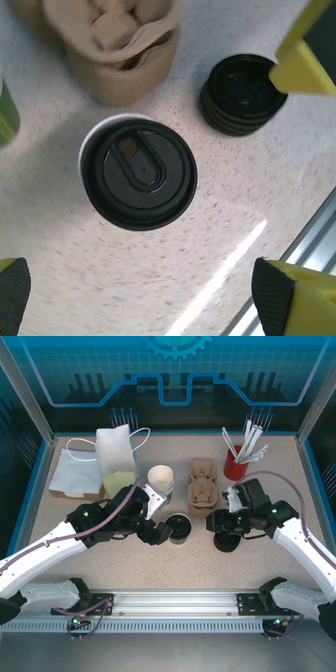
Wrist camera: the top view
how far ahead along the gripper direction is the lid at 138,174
4.5 in
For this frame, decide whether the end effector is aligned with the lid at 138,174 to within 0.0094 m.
Nope
